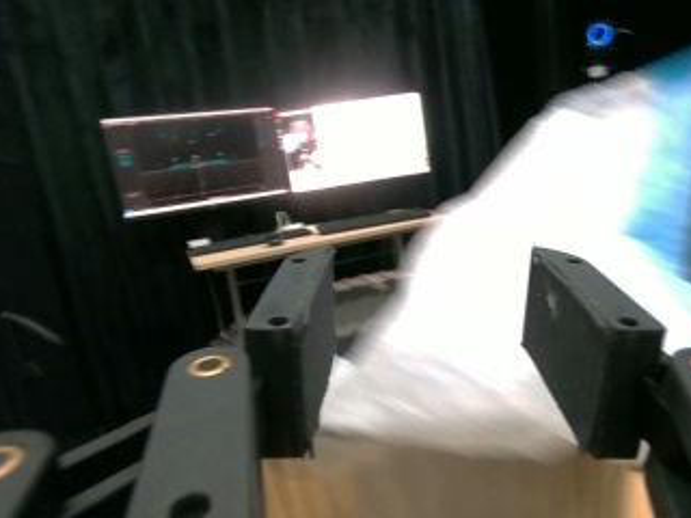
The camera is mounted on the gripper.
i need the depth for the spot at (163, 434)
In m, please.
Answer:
Approximately 0.06 meters
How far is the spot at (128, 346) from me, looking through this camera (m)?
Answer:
Approximately 2.01 meters
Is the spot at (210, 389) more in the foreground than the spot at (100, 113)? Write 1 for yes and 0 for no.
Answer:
1
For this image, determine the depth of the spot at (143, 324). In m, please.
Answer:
Approximately 2.02 meters
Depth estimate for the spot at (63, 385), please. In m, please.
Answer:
Approximately 1.65 meters
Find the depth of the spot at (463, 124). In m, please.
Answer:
Approximately 2.45 meters
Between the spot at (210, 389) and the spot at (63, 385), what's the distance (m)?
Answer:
Approximately 1.87 meters
